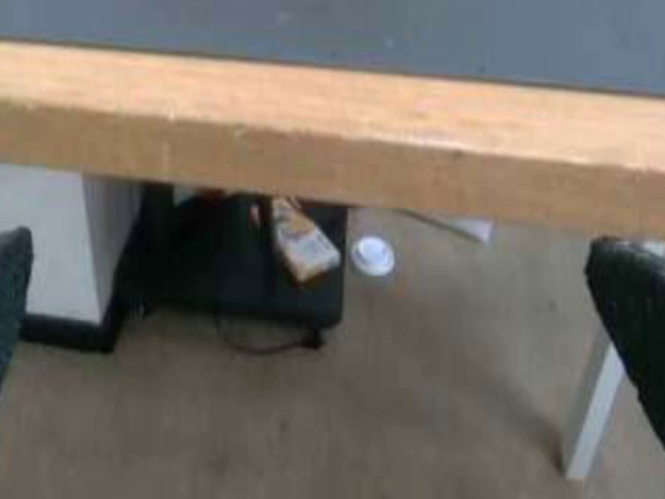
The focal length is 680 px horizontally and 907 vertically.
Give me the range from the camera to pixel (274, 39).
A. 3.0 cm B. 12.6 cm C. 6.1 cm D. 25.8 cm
D
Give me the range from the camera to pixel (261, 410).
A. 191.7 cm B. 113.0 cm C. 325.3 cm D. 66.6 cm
B
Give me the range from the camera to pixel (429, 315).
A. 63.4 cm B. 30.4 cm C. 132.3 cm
C
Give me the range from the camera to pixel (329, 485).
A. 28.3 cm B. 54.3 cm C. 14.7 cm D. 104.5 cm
D
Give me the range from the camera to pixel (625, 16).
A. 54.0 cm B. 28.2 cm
B
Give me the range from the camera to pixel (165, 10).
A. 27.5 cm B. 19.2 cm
A
